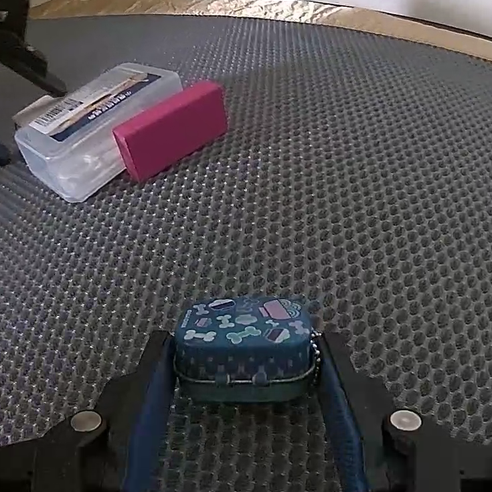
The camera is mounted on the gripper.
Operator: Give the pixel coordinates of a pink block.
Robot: <173, 130>
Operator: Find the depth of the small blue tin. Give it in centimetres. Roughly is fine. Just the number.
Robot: 10
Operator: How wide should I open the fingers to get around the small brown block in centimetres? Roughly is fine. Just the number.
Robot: No small brown block in view
